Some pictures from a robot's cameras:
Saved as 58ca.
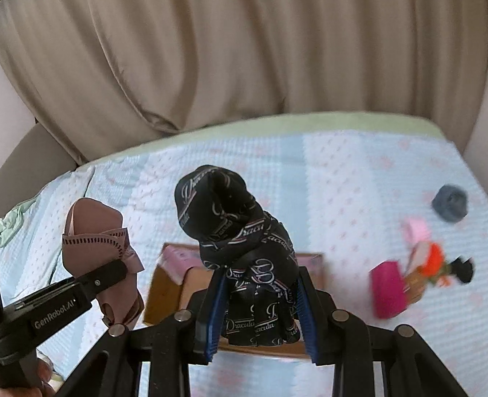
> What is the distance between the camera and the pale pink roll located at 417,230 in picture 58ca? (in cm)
Roughly 36.3 cm
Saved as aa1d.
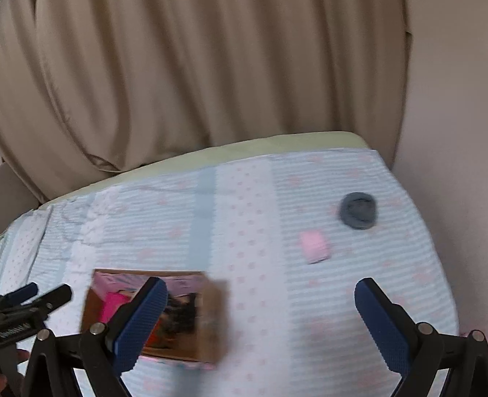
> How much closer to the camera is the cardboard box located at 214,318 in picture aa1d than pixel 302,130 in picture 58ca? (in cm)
25.1 cm
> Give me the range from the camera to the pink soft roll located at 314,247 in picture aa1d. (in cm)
Roughly 43.6 cm
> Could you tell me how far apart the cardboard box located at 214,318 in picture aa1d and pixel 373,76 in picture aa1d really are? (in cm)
Roughly 87.5 cm
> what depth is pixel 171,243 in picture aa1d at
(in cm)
Roughly 58.9 cm
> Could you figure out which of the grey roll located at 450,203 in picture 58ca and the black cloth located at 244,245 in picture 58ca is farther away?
The grey roll
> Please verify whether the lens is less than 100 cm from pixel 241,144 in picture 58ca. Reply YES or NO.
YES
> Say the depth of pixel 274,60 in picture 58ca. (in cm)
Roughly 66.2 cm
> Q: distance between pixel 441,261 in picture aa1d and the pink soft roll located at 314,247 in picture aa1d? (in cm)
Roughly 50.1 cm
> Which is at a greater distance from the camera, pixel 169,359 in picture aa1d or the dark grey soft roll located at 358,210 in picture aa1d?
The dark grey soft roll located at 358,210 in picture aa1d
